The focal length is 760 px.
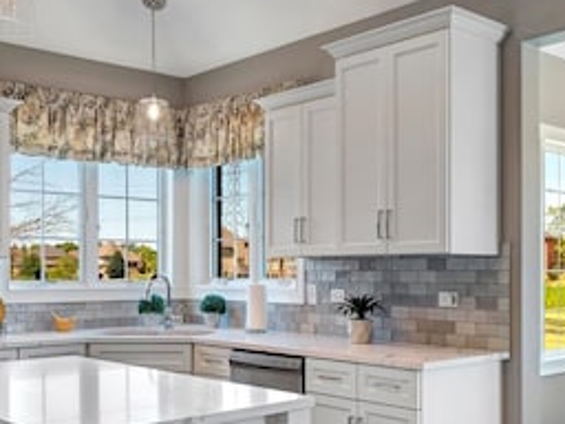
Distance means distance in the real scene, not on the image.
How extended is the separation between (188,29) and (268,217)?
153cm

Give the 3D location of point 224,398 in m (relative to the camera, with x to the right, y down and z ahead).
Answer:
(-0.18, 0.59, 2.40)

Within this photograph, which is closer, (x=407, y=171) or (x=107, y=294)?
(x=407, y=171)

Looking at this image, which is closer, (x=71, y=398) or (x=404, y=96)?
(x=71, y=398)

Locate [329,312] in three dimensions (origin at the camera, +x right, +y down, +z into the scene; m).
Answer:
(0.32, 0.66, 4.90)

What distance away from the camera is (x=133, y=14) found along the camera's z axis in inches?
216

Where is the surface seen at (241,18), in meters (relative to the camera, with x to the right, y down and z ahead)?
(-0.25, -1.28, 5.22)

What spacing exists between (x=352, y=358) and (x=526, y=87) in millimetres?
1661

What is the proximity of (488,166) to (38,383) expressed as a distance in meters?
2.36

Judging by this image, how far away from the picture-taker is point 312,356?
154 inches

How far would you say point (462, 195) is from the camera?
372 centimetres

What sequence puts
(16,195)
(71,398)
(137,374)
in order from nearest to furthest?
(71,398)
(137,374)
(16,195)

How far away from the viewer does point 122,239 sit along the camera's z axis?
5911 mm

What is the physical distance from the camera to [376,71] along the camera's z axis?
13.4ft

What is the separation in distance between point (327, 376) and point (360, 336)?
50cm

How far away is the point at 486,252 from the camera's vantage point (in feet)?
12.5

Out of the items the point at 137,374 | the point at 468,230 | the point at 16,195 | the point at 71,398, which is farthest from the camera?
the point at 16,195

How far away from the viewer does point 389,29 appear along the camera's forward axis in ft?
13.0

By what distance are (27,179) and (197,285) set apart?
1457mm

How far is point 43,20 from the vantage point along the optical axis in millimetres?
5309

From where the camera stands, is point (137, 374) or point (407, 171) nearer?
point (137, 374)

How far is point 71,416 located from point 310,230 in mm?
2569

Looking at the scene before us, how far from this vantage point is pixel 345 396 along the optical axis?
146 inches
